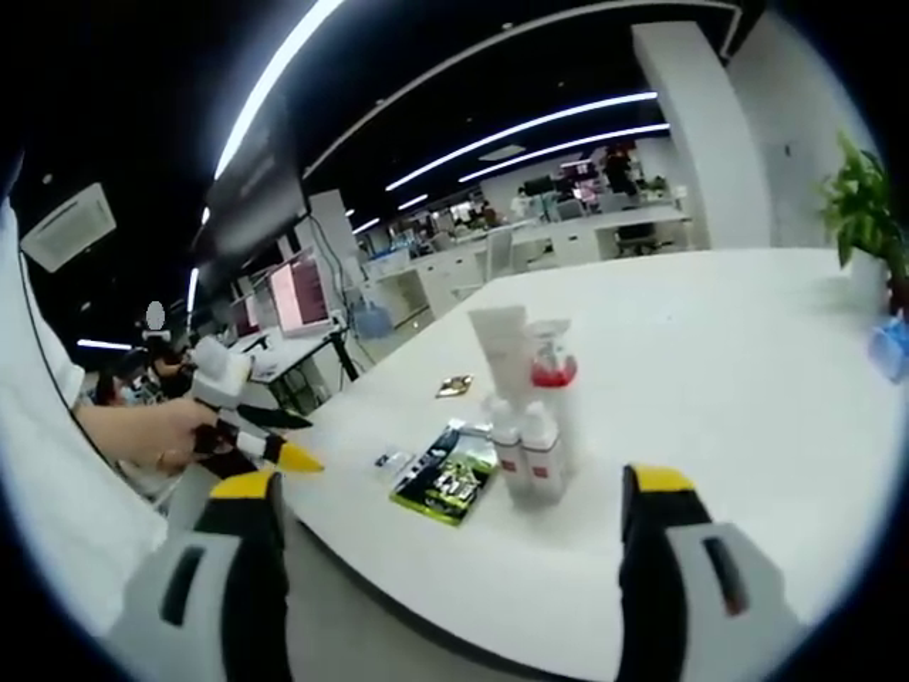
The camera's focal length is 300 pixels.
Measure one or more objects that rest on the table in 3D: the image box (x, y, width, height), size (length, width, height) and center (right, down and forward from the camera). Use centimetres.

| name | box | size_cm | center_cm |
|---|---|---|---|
| small white bottle | [520, 401, 45, 102] | [3.4, 1.9, 11.5] | [8.3, 11.0, 24.5] |
| small white bottle | [487, 396, 44, 103] | [2.8, 2.0, 11.9] | [5.7, 11.0, 26.3] |

